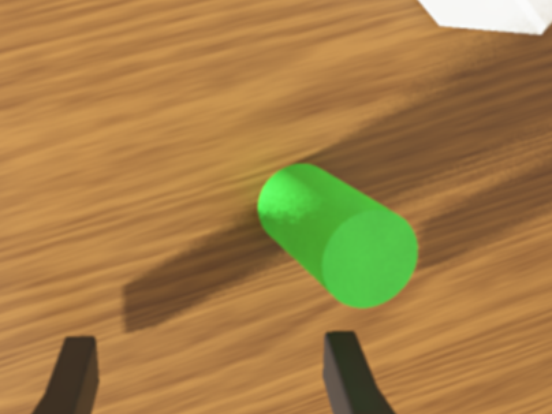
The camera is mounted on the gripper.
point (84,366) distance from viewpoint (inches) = 5
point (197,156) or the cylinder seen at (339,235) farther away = point (197,156)
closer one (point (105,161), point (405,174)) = point (105,161)
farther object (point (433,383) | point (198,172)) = point (433,383)
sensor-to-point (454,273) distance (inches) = 7
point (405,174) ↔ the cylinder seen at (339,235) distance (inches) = 2
